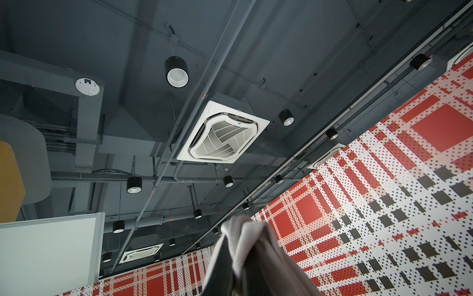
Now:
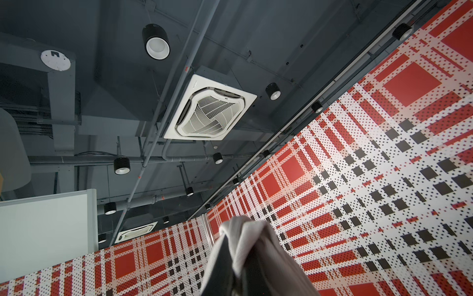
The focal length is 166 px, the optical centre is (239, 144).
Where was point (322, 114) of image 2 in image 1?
[341, 151]
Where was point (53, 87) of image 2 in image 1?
[82, 109]
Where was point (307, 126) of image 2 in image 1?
[325, 163]
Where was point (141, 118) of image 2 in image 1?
[157, 139]
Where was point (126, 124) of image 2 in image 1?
[142, 144]
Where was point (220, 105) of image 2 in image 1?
[233, 129]
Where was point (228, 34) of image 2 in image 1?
[243, 64]
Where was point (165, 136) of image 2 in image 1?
[178, 157]
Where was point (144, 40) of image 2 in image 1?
[166, 70]
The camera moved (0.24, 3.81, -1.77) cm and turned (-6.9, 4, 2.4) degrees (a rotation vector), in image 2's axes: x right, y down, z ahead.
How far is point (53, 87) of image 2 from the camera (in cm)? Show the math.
Same point in image 1: (82, 109)
Lens distortion: small
Corrected for the turn = (82, 109) rotated by (6.9, -4, -2.4) degrees = (51, 92)
Disparity in y = 92 - 87 = 5 px, too small to triangulate
Depth ≈ 129.8 cm
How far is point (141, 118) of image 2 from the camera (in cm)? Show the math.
Same point in image 1: (157, 139)
Lens distortion: small
Corrected for the turn = (157, 139) rotated by (6.9, -4, -2.4) degrees = (141, 122)
Disparity in y = 122 - 118 = 4 px, too small to triangulate
Depth ≈ 208.8 cm
